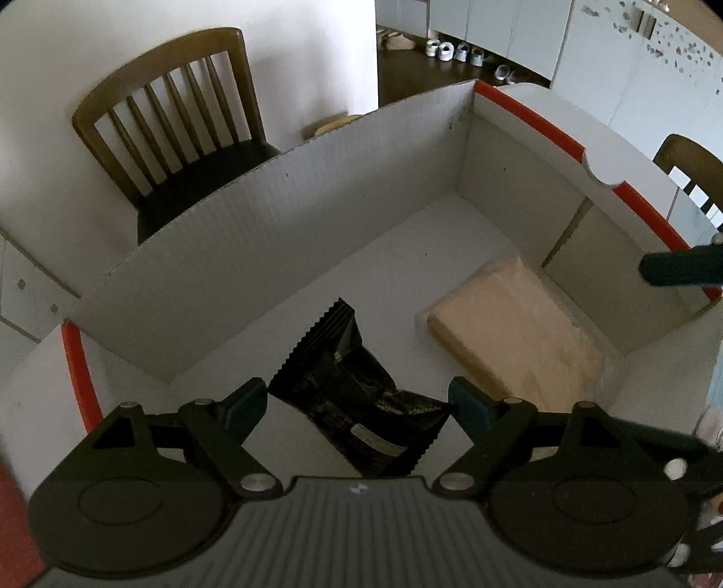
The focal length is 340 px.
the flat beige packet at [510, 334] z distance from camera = 18.5 centimetres
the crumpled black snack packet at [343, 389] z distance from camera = 12.9 centimetres
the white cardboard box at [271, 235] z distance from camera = 17.4 centimetres
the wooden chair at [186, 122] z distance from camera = 71.4 centimetres
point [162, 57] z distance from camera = 53.7 centimetres
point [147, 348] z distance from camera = 16.5 centimetres
